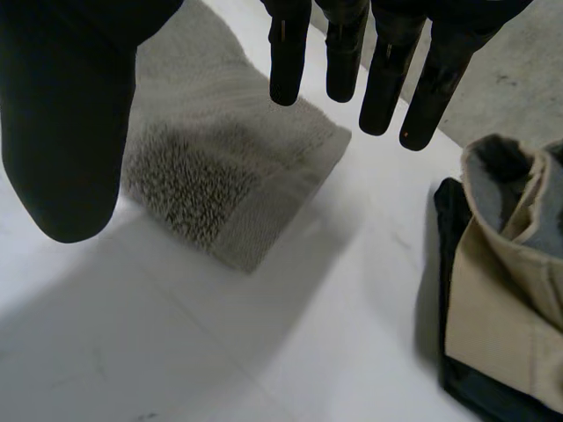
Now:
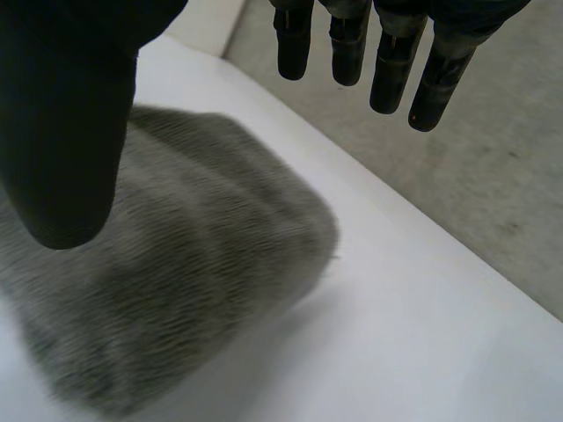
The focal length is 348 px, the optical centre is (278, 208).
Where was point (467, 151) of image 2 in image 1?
out of view
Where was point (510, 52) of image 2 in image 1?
out of view
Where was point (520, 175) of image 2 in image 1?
out of view
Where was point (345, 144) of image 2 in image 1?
out of view
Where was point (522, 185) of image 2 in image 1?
out of view
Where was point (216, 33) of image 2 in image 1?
out of view
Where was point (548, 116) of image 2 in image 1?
out of view
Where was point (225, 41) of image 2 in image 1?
out of view
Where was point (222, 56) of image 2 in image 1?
out of view
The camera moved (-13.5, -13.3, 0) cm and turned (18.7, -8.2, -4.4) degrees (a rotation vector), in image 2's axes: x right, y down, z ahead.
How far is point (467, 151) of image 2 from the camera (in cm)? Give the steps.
In image 1: out of view, so can't triangulate
Depth by eye ≈ 60.6 cm
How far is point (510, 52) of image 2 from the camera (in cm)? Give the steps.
In image 1: out of view, so can't triangulate
Depth by eye ≈ 55.5 cm
